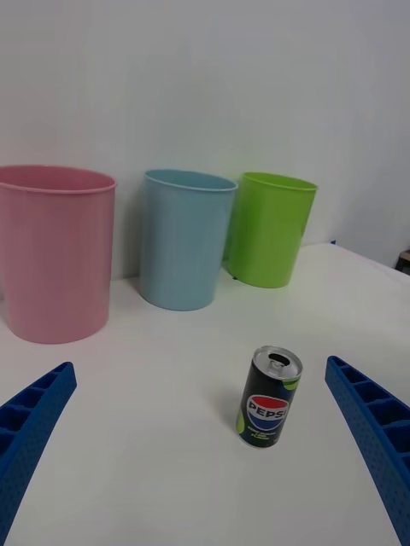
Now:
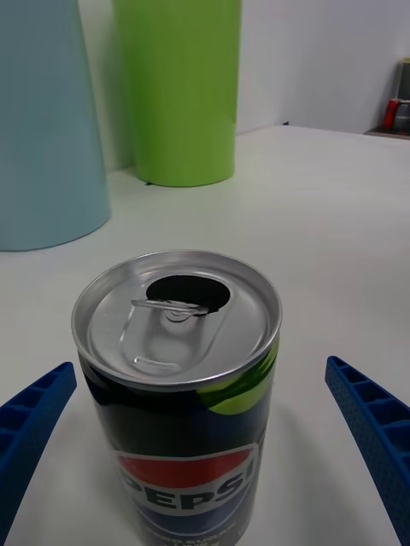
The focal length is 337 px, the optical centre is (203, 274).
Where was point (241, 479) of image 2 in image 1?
[282, 414]
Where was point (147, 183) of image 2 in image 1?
[233, 278]
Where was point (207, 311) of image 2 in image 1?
[284, 365]
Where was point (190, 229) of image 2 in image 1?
[259, 317]
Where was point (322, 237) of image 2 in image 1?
[334, 341]
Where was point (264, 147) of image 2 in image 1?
[313, 262]
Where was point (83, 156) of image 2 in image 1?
[214, 269]
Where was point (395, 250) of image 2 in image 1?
[373, 358]
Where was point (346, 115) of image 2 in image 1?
[385, 238]
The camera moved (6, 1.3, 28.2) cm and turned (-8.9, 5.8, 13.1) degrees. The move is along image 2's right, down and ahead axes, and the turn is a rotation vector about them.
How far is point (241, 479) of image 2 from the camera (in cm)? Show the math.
In image 1: (282, 414)
Lens distortion: small
Without the rotation = (282, 414) rotated by (8.9, -5.8, -13.1) degrees = (266, 338)
Shift in y = 338 - 479 = -141 px
Pixels from centre = 338 - 274 = 64 px
Depth = (focal length * move down - pixels from centre * move ahead) / shift = (337 * 1.3 - 64 * 28.2) / (-141) = (438.1 - 1804.8) / (-141) = -1366.7 / (-141) = 9.7 cm
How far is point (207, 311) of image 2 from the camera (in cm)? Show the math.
In image 1: (284, 365)
Lens distortion: small
Without the rotation = (284, 365) rotated by (8.9, -5.8, -13.1) degrees = (259, 294)
Shift in x = 259 - 207 = 52 px
Pixels from centre = 259 - 203 = 56 px
Depth = (focal length * move right - pixels from centre * move ahead) / shift = (337 * 6 - 56 * 28.2) / 52 = (2022 - 1579.2) / 52 = 442.8 / 52 = 8.5 cm
